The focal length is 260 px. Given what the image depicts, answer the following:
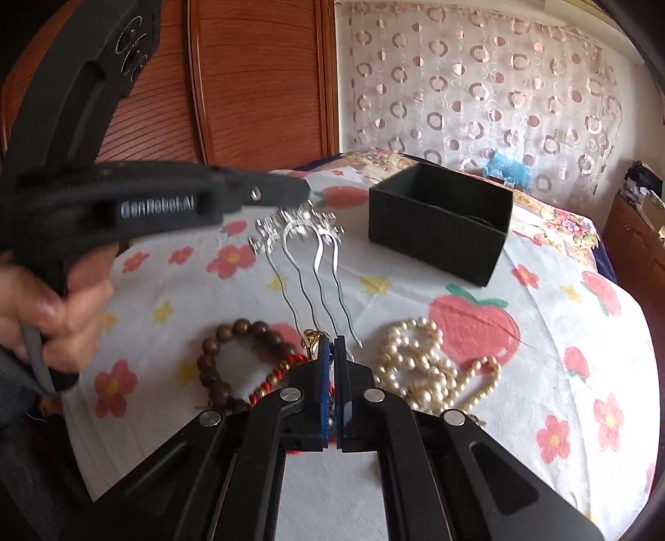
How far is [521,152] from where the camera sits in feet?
4.401

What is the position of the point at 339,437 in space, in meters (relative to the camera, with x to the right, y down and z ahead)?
(0.002, 0.047, 0.066)

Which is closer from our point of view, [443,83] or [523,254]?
[523,254]

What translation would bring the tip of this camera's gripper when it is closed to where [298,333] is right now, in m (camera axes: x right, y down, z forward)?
(-0.024, 0.001, 0.048)

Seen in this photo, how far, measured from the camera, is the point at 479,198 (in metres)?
0.258

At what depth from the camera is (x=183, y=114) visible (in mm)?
634

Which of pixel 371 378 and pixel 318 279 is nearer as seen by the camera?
pixel 371 378

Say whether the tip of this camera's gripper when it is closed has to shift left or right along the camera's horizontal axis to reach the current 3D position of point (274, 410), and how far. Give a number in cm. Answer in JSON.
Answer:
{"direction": "left", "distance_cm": 1.8}

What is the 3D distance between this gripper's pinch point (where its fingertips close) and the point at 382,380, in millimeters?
37

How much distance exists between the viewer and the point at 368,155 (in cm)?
127.8

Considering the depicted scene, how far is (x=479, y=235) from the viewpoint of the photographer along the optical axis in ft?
0.576

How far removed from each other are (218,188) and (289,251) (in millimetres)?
171

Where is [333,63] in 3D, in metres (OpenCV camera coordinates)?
(0.012, -1.869, 1.614)

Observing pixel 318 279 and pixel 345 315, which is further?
pixel 318 279

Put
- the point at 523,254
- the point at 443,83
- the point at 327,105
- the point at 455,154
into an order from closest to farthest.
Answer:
the point at 523,254, the point at 327,105, the point at 443,83, the point at 455,154

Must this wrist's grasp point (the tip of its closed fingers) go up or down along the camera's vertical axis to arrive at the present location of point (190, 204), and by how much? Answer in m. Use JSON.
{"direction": "up", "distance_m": 0.062}

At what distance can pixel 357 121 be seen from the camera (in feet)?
6.472

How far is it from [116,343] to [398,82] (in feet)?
7.435

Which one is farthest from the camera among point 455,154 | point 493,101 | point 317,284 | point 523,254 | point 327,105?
point 455,154

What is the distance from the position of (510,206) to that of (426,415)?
23.5 centimetres

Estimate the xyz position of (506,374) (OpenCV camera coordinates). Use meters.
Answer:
(0.119, 0.065, 0.137)

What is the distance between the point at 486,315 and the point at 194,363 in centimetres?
22.5

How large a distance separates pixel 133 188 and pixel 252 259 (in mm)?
196

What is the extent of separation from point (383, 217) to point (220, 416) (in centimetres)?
20.8

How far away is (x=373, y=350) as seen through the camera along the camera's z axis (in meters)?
0.163

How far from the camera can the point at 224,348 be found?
167 millimetres

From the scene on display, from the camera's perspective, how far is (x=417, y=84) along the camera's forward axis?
148.1cm
